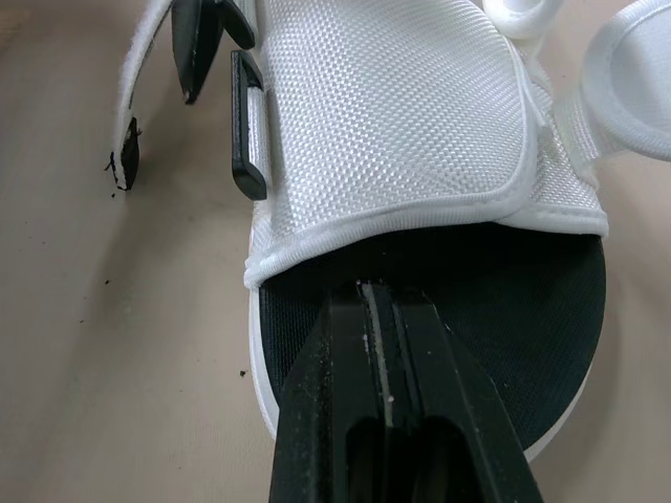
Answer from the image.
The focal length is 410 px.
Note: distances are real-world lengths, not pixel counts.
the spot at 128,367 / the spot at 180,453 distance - 3cm
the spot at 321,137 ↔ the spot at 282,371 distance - 5cm
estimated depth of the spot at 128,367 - 10cm
